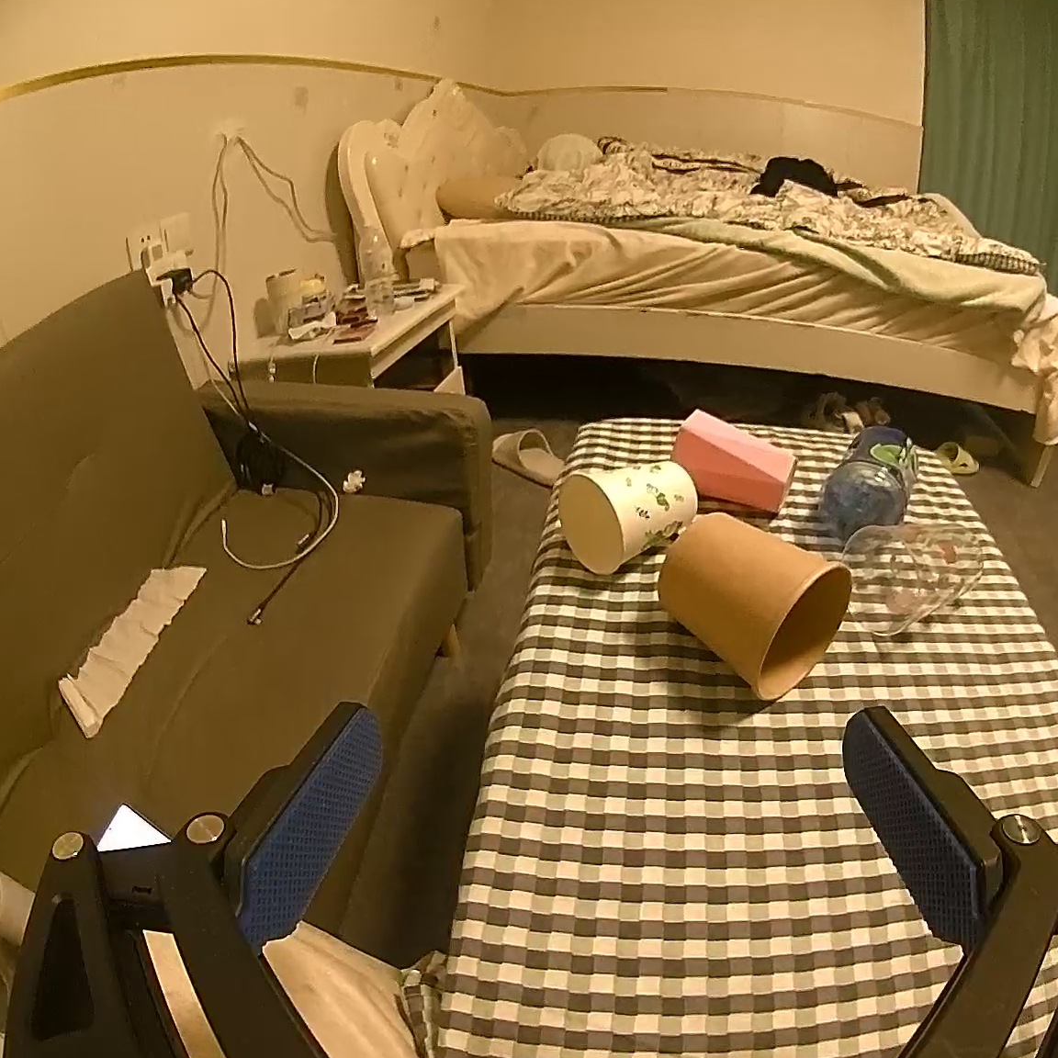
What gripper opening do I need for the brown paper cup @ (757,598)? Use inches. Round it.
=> 3 in
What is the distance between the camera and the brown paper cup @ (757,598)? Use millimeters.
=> 285 mm
